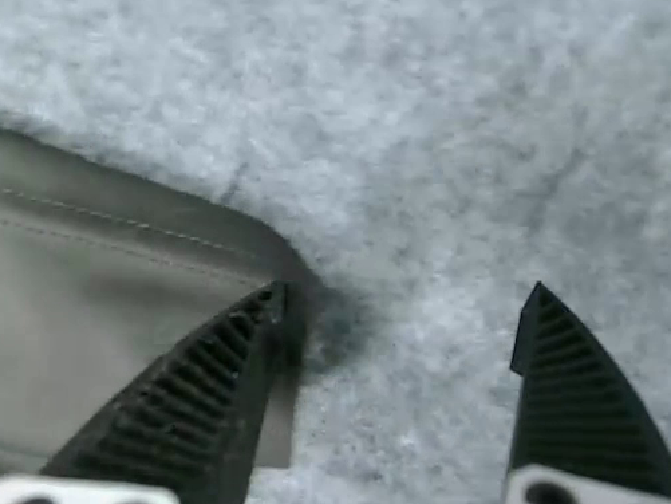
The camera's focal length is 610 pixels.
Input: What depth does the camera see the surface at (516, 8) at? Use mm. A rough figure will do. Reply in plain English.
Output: Approximately 114 mm.
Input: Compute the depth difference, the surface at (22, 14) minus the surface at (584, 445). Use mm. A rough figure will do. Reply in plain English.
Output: Looks like 31 mm.
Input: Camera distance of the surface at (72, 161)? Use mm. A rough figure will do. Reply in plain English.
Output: Close to 130 mm.
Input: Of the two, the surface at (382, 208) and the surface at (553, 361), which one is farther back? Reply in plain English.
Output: The surface at (382, 208), by depth.
